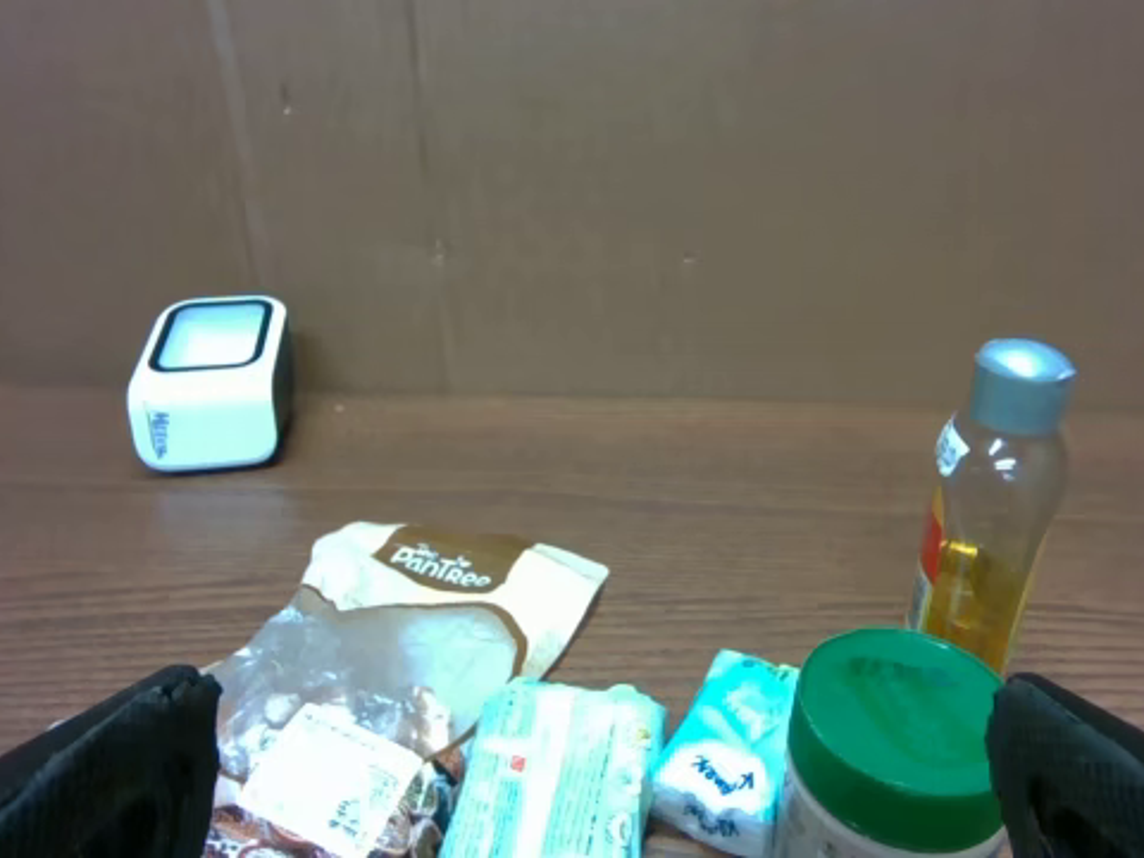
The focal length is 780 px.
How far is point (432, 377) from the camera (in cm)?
64.3
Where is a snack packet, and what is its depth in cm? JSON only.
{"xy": [427, 616], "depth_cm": 35.5}
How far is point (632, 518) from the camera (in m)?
0.471
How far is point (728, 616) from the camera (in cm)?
38.9
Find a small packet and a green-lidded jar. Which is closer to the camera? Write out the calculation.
Small packet: at (566, 747), depth ≈ 27.8 cm
Green-lidded jar: at (890, 797), depth ≈ 20.2 cm
Comparison: 20.2 < 27.8
Closer to the camera: green-lidded jar
